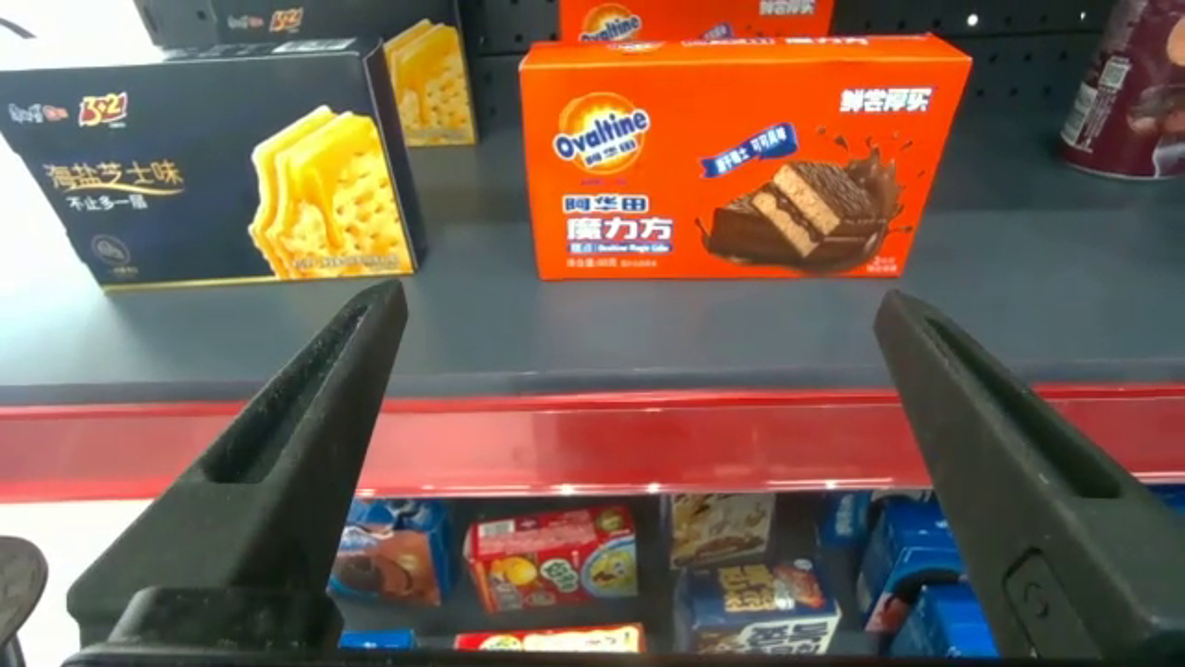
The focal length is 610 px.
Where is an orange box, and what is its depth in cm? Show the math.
Pixel: (743, 158)
Opposite edges: (526, 161), (939, 155)
Size in the image = √((939 − 526)² + (161 − 155)²) = 413 px
Actual size ≈ 17.2 cm
Depth = focal length × actual size ÷ size in the image = 610 × 17.2 ÷ 413 = 25.4 cm
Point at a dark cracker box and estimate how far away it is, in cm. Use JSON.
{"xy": [204, 167], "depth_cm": 26.0}
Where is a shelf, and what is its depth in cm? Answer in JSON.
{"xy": [554, 352], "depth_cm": 24.9}
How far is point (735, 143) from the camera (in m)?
0.25
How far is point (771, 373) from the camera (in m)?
0.24
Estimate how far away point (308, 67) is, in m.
0.23
